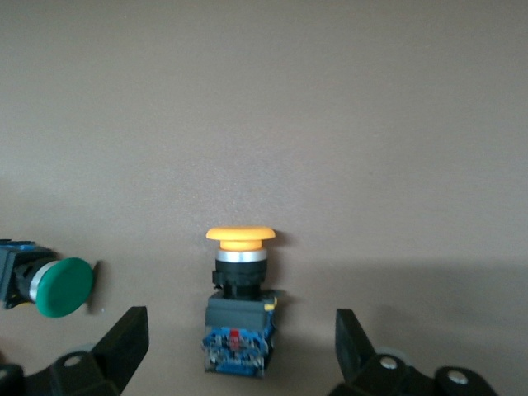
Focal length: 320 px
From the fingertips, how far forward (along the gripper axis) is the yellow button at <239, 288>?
0.009m
